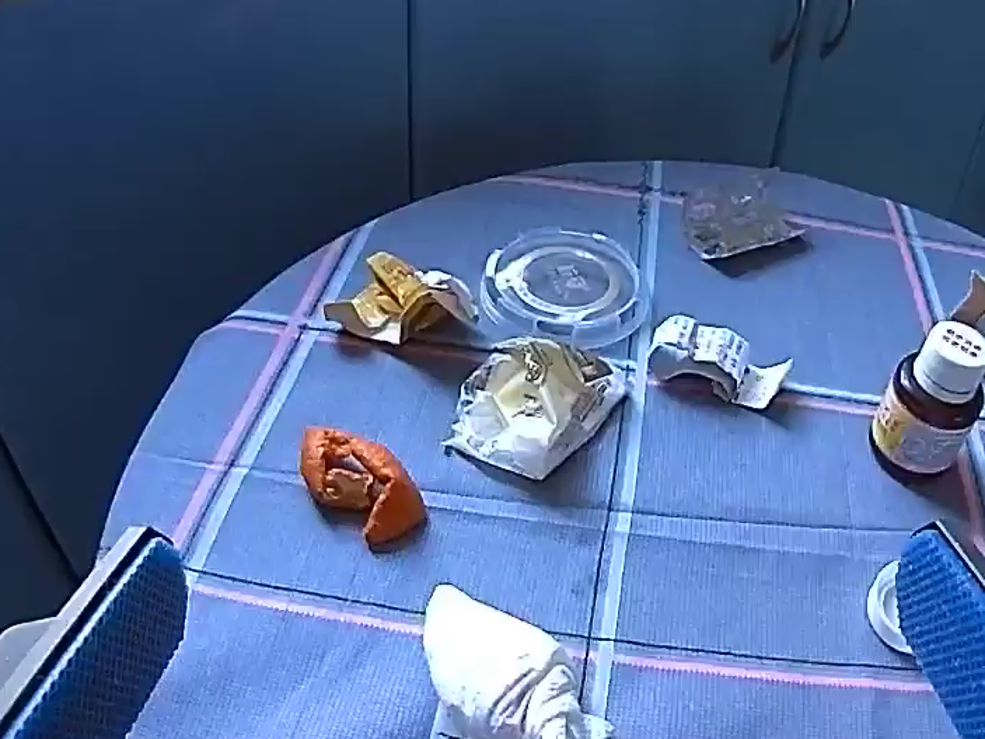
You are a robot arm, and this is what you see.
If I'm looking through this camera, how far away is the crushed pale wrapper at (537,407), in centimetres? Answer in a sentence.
The crushed pale wrapper at (537,407) sits 36.5 centimetres from the camera.
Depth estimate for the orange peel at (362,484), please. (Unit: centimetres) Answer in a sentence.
The orange peel at (362,484) lies at roughly 33.2 centimetres from the camera.
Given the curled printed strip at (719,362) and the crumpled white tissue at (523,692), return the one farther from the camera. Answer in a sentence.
Of the curled printed strip at (719,362) and the crumpled white tissue at (523,692), the camera is farther from the curled printed strip.
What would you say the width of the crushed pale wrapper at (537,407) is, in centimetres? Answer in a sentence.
The width across the crushed pale wrapper at (537,407) works out to 6.3 centimetres.
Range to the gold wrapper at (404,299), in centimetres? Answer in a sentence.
The gold wrapper at (404,299) lies at roughly 40.4 centimetres from the camera.
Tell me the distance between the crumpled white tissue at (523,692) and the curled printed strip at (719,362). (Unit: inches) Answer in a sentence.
Going straight from the crumpled white tissue at (523,692) to the curled printed strip at (719,362) covers 7.5 inches.
